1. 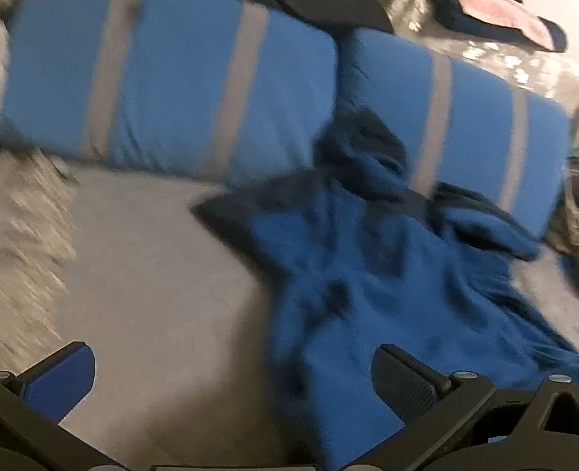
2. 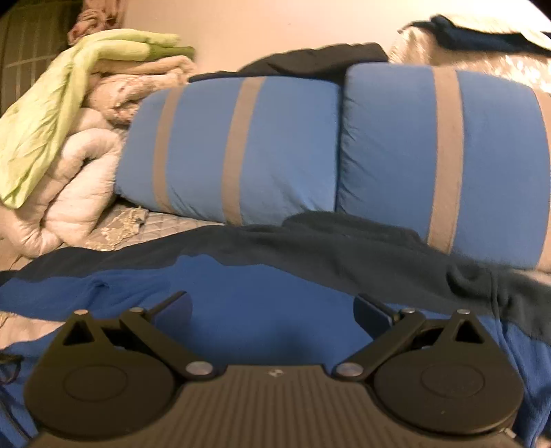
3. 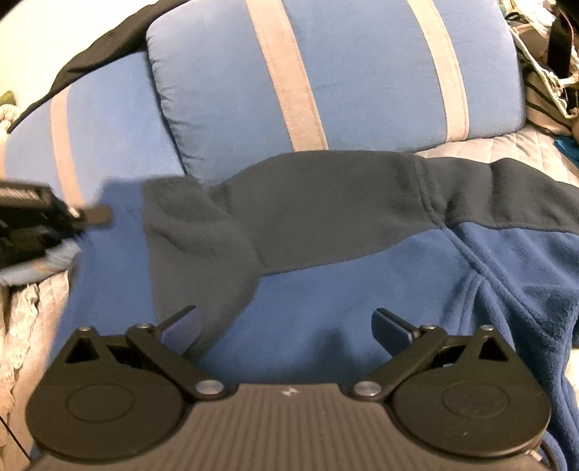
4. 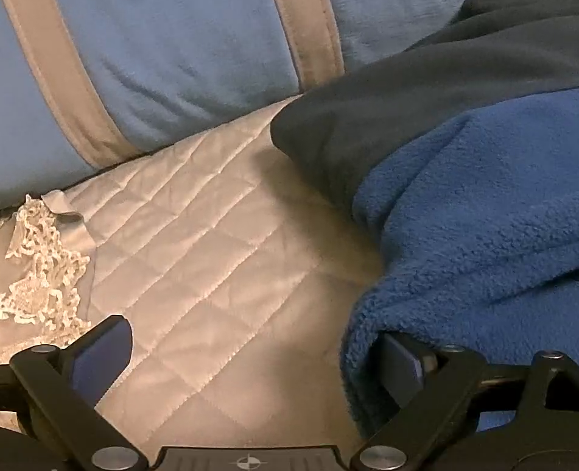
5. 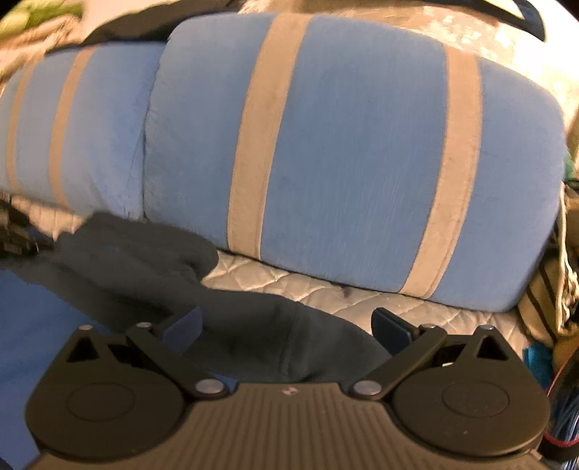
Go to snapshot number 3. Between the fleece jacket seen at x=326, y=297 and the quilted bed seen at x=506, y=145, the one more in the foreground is the fleece jacket.
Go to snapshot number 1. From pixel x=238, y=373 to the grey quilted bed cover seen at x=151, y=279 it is 0.162 metres.
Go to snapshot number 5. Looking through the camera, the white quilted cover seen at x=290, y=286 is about 0.332 metres away.
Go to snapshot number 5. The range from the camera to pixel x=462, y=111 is 0.219 metres.
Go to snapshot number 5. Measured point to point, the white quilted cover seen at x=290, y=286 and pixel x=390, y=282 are 0.123 metres apart.
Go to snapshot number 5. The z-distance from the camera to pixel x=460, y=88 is 0.214 metres.
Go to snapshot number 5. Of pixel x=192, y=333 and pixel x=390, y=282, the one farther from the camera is pixel x=390, y=282.
